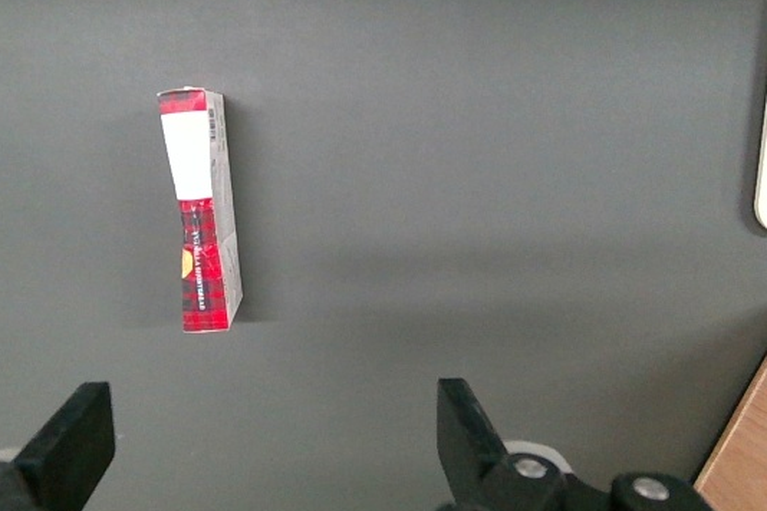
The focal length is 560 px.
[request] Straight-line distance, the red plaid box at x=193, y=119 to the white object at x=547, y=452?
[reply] About 0.496 m.
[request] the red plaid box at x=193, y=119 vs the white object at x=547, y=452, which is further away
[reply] The white object.
